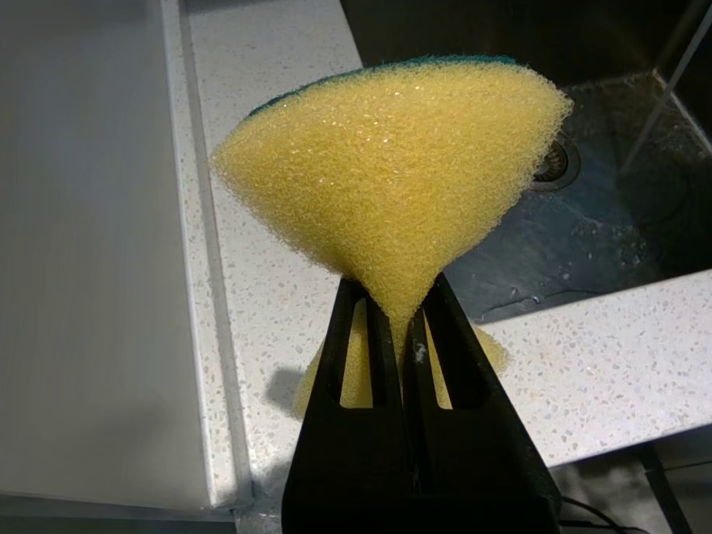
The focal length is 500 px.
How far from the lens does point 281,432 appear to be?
0.335 m

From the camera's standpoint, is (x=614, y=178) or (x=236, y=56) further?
(x=614, y=178)

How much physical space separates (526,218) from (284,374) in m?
0.435

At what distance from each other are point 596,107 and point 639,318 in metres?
0.494

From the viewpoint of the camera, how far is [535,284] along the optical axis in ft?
1.995

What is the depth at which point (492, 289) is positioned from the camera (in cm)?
60.9

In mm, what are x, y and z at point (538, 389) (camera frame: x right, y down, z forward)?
(120, 81, 327)

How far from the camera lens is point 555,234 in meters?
0.646

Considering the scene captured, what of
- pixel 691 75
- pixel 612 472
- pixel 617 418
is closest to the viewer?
pixel 617 418

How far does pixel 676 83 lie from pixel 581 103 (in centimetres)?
12.3

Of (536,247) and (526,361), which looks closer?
(526,361)

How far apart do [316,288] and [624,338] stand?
0.727ft

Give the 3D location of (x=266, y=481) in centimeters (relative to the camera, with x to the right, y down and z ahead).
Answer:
(-5.7, 13.8, 31.8)

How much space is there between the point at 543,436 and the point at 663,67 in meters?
0.644

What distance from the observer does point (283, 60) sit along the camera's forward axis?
0.491 meters

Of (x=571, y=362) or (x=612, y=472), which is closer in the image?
(x=571, y=362)

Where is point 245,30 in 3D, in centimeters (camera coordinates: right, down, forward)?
(-11.6, -24.9, 52.5)

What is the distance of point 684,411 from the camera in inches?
12.53

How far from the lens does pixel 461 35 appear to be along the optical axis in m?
0.641

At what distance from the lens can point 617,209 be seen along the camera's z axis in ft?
2.151

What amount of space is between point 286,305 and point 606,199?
491 millimetres

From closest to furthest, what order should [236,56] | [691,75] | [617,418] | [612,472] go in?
1. [617,418]
2. [236,56]
3. [691,75]
4. [612,472]

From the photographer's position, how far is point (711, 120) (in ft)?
2.190
